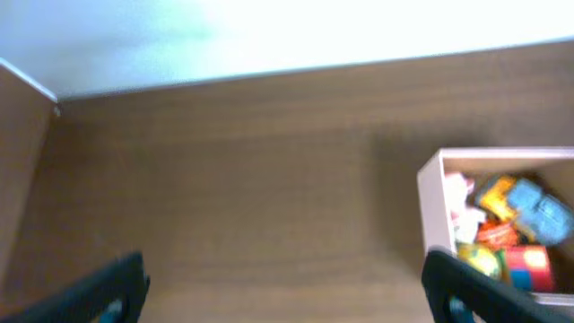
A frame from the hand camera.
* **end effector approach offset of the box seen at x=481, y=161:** 315 millimeters
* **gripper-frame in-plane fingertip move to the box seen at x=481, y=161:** right: 286 millimeters and down: 116 millimeters
